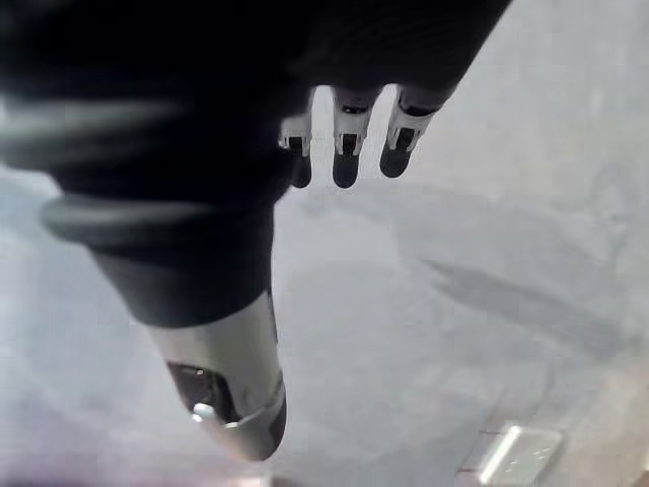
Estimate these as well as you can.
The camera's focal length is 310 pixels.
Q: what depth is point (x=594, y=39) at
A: 10.2 in
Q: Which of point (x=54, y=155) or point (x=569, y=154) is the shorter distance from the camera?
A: Point (x=54, y=155)
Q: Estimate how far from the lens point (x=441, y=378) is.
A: 12.5 in
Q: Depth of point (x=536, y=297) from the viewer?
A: 12.7 in
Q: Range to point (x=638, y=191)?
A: 12.7 in
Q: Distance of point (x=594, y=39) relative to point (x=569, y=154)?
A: 3.9 in
